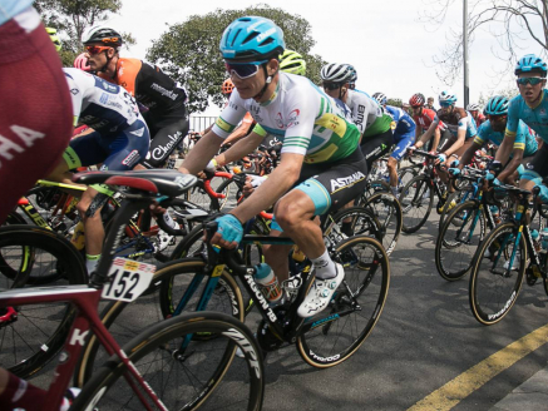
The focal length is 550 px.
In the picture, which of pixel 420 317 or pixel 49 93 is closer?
pixel 49 93

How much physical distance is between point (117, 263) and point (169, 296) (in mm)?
1060

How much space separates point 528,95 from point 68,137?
512 centimetres

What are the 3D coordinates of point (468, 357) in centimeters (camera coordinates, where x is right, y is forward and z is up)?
(141, 383, -111)

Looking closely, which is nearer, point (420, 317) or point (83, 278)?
point (83, 278)

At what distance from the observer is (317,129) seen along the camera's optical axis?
3.59 meters

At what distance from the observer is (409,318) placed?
4572mm

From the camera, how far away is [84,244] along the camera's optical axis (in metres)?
4.71

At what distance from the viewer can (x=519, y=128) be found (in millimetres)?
7008

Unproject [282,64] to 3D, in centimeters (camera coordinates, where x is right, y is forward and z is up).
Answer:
(10, 550, 142)

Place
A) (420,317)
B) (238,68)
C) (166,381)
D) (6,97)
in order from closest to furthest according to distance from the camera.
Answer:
(6,97)
(166,381)
(238,68)
(420,317)

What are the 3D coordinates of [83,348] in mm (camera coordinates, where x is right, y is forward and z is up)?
(-616, 1853, -469)

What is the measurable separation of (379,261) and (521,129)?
4.21m

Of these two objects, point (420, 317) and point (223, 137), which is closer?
point (223, 137)

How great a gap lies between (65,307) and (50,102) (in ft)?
4.62

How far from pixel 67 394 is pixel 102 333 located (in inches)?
8.1

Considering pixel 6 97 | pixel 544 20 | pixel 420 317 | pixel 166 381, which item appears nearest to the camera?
pixel 6 97

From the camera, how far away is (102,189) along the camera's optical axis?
174 inches

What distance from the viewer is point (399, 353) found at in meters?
3.87

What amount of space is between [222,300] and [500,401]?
1760mm

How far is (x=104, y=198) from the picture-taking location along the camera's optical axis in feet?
14.6

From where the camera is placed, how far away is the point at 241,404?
101 inches

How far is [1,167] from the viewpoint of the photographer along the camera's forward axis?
136cm
